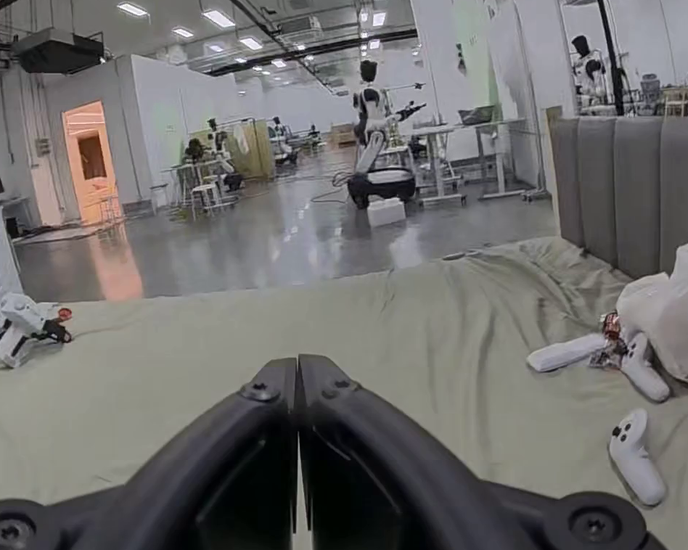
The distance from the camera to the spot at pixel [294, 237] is 12 ft.
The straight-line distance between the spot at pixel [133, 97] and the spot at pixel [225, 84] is 6 ft.
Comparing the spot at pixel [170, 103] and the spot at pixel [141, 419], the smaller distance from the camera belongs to the spot at pixel [141, 419].
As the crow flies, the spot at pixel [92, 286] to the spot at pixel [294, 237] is 6 ft.
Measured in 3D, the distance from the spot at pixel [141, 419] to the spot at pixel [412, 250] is 8 ft.
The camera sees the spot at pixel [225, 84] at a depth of 23 ft.
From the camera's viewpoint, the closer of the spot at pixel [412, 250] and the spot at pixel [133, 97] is the spot at pixel [412, 250].
